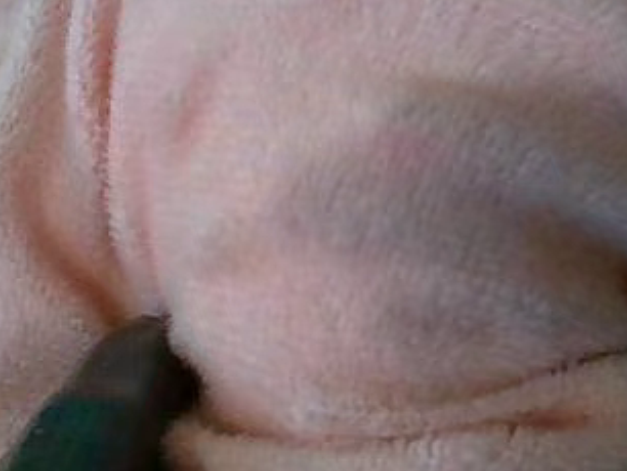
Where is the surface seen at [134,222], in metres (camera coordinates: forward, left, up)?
(0.096, 0.020, 0.001)

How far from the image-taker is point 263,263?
0.07 meters

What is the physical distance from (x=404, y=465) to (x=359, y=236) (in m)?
0.02

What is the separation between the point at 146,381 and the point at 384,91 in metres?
0.04

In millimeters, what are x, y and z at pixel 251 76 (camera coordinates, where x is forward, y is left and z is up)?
(78, 6, 14)

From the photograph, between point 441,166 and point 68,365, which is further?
point 68,365

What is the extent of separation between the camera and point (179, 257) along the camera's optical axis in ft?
0.28

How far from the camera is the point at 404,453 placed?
0.07 m

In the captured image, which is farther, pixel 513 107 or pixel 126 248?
pixel 126 248

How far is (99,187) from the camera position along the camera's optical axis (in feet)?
0.34

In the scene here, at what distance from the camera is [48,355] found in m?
0.09

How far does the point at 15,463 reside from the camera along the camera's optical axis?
0.07 meters

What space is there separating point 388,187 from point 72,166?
0.169 feet

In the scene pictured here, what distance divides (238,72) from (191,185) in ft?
0.04

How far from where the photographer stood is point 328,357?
0.221 ft

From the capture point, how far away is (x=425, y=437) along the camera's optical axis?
6.7 cm

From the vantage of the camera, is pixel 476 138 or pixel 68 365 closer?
pixel 476 138

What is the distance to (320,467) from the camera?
0.07 meters

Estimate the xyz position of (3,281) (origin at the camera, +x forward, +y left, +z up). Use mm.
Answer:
(97, 36, -5)
